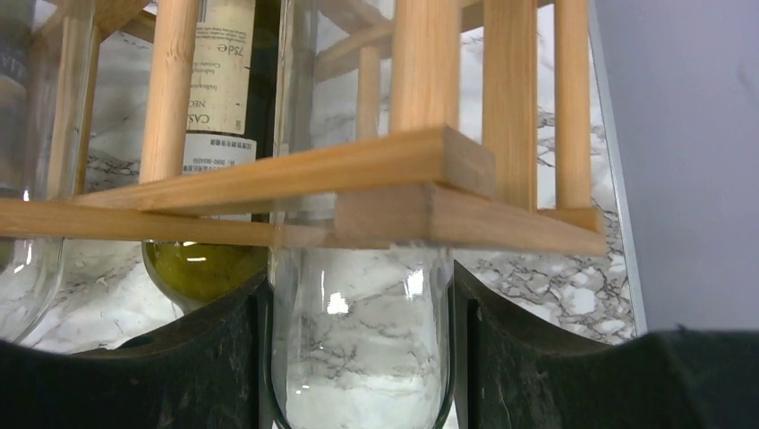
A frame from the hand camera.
Side of the bottle located at (x=196, y=272) with respect to the end effector: left or right? Format: JSON
Answer:
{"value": "left"}
How far is the marble located at (x=109, y=307) displaced sideways from the gripper fingers (metres)? Format: JSON Positive means right.
Answer:
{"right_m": -0.187}
How far ahead of your fingertips is the bottle located at (x=196, y=272), counting only the way the gripper faces (metres)? Format: JSON
Answer:
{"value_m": 0.018}
Compute the distance along the gripper's forward axis from the finger tips to the marble located at (x=109, y=307). Report lengths in metres. Format: JSON
Answer:
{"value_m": 0.044}
